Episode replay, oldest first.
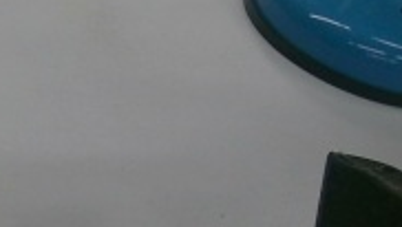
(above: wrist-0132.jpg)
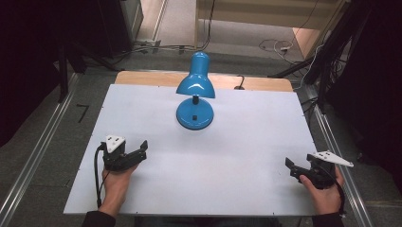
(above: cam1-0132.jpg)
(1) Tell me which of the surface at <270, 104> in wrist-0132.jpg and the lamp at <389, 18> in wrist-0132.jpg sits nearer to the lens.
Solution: surface at <270, 104> in wrist-0132.jpg
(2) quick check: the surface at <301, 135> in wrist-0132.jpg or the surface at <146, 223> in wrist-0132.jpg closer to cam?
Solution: surface at <146, 223> in wrist-0132.jpg
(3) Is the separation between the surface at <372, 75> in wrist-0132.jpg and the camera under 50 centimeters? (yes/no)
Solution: Yes
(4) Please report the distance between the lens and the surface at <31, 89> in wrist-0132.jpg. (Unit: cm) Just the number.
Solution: 19.7
